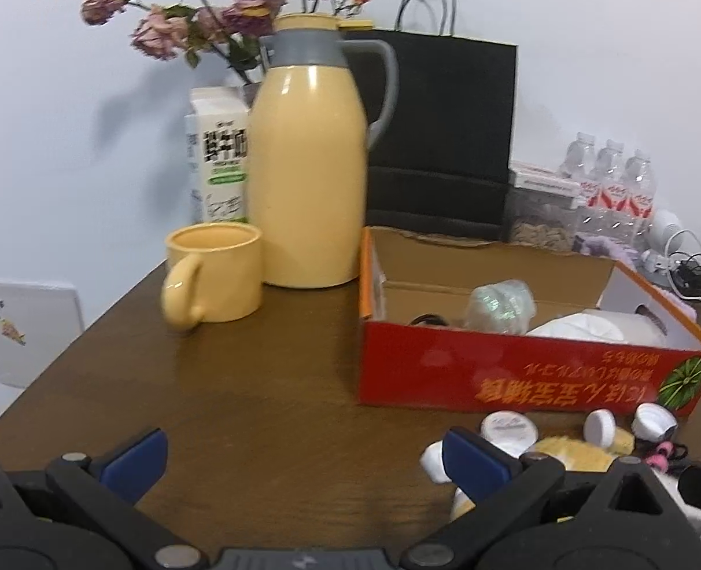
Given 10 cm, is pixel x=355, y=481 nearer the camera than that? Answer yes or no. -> No
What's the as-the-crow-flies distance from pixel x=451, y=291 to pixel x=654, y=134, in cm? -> I'd say 55.4 cm.
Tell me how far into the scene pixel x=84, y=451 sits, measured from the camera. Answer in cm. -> About 23.2 cm.
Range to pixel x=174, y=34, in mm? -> Close to 430 mm.
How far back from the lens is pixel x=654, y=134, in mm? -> 625 mm.
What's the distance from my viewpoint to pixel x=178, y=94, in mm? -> It's about 663 mm away.
